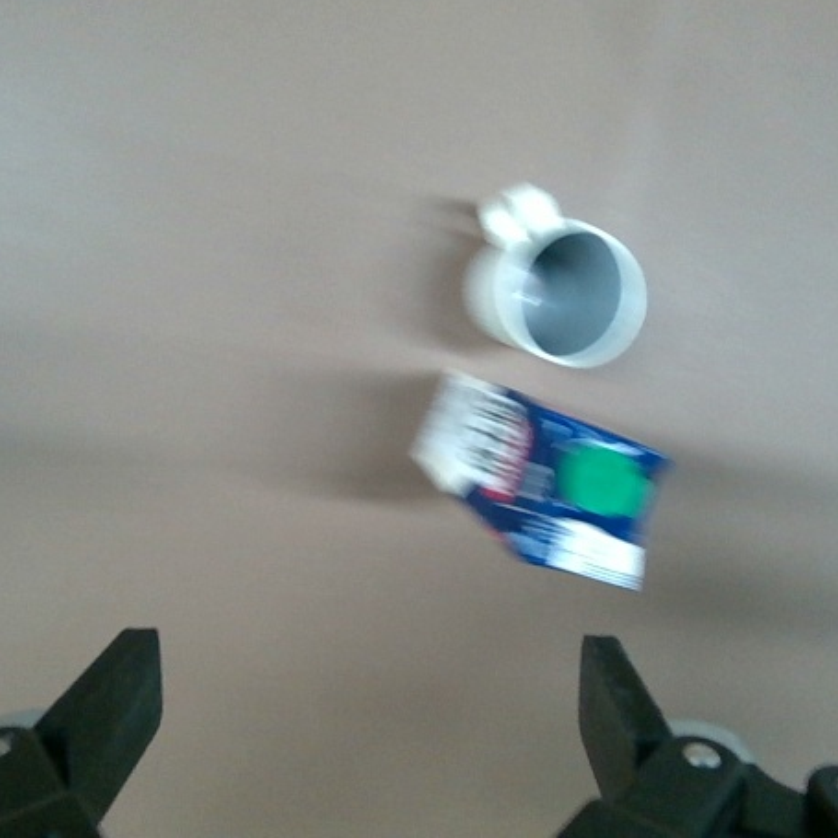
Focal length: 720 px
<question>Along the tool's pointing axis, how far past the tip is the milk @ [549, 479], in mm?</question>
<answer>Around 211mm forward.</answer>
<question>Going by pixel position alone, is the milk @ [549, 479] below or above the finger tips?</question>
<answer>The milk @ [549, 479] appears above the finger tips in the photo.</answer>
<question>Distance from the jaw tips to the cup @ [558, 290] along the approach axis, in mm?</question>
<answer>About 363mm, forward only.</answer>
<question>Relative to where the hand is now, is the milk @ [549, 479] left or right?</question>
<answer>That's right.</answer>
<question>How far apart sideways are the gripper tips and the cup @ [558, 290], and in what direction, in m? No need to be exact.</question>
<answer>For the cup @ [558, 290]: 0.11m to the right.</answer>
